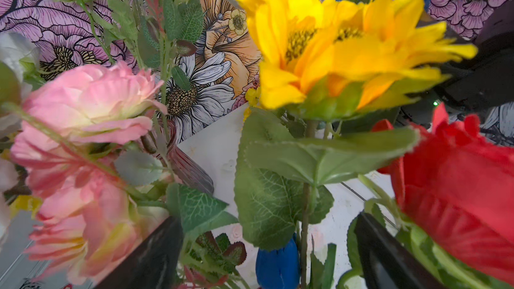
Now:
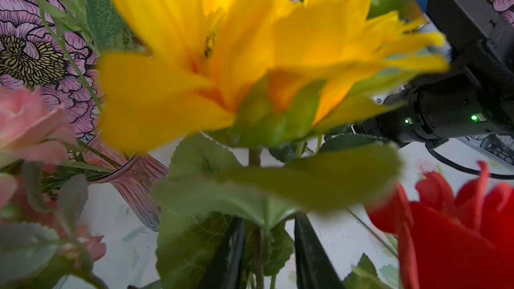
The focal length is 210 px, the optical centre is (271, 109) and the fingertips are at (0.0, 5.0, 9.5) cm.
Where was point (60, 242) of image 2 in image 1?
[162, 169]
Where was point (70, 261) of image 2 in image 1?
[166, 184]
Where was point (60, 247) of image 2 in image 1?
[162, 172]
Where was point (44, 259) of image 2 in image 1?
[154, 177]
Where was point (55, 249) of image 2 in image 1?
[160, 172]
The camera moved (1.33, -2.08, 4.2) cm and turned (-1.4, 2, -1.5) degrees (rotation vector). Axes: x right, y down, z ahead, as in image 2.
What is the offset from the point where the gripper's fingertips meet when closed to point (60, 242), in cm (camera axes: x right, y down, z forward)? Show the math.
In image 1: (162, 169)
Lens distortion: small
Corrected for the turn = (162, 169) rotated by (1.4, -2, 1.5) degrees = (152, 162)
Disparity in x = 152 − 60 = 92 px
Pixels from centre = 152 − 271 = -119 px
Depth = (focal length × move right − pixels from centre × move ahead) ÷ disparity = (210 × 1.33 − (-119) × 4.2) ÷ 92 = (279.3 − (-499.8)) ÷ 92 = 779.1 ÷ 92 = 8.5 cm
Right of the camera ≈ -8.5 cm
Down from the camera ≈ 5.1 cm
From the fingertips = (right, down, depth) − fingertips = (-8.5, 5.1, 8.5) − (0.0, 5.0, 9.5) = (-8.5, 0.1, -1.0) cm
If I closed now, would that point be between the fingertips? no
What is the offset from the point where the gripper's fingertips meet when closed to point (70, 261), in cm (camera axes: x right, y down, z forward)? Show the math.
In image 1: (166, 184)
Lens distortion: small
Corrected for the turn = (166, 184) rotated by (1.4, -2, 1.5) degrees = (156, 177)
Disparity in x = 156 − 70 = 86 px
Pixels from centre = 156 − 271 = -115 px
Depth = (focal length × move right − pixels from centre × move ahead) ÷ disparity = (210 × 1.33 − (-115) × 4.2) ÷ 86 = (279.3 − (-483)) ÷ 86 = 762.3 ÷ 86 = 8.9 cm
Right of the camera ≈ -8.5 cm
Down from the camera ≈ 6.0 cm
From the fingertips = (right, down, depth) − fingertips = (-8.5, 6.0, 8.9) − (0.0, 5.0, 9.5) = (-8.5, 1.0, -0.6) cm
If I closed now, would that point be between the fingertips? no
